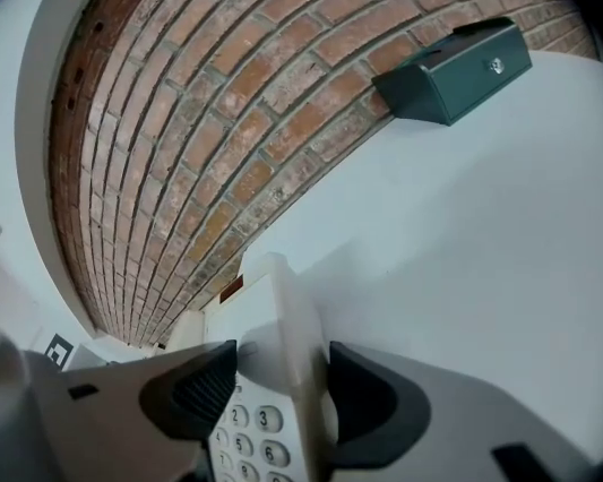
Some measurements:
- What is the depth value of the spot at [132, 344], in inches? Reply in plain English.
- In this image, the depth of the spot at [132, 344] is roughly 42.0 in.
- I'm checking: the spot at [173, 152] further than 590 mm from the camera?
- no
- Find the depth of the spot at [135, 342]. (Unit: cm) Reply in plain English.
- The range from the camera to the spot at [135, 342] is 102.5 cm.
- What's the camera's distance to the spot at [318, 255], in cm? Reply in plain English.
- The spot at [318, 255] lies at roughly 23.0 cm from the camera.
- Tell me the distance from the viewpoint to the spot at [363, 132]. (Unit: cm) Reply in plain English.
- From the viewpoint of this photo, the spot at [363, 132] is 29.3 cm away.
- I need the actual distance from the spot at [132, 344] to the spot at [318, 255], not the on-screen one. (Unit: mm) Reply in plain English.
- In the real scene, the spot at [132, 344] and the spot at [318, 255] are separated by 2189 mm, point to point.
